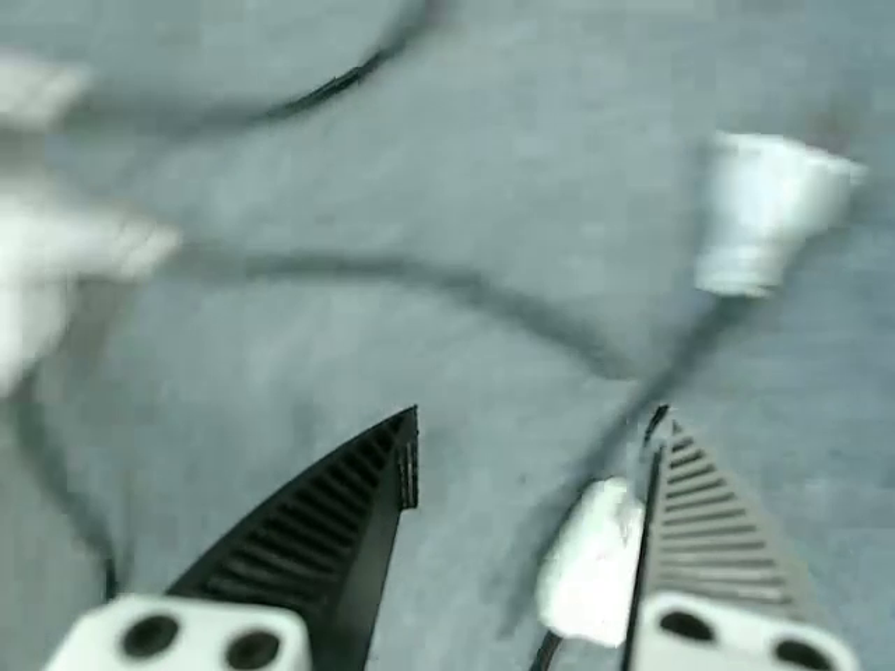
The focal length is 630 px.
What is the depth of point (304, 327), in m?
0.184
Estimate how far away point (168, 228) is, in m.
0.179
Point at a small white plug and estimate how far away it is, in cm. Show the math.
Position in the image: (593, 562)
Endpoints: (575, 638), (602, 480)
Size in the image = √((602 − 575)² + (638 − 480)²) = 160 px
Actual size ≈ 5.2 cm
Distance = focal length × actual size / size in the image = 630 × 5.2 / 160 = 20.5 cm
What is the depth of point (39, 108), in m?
0.171
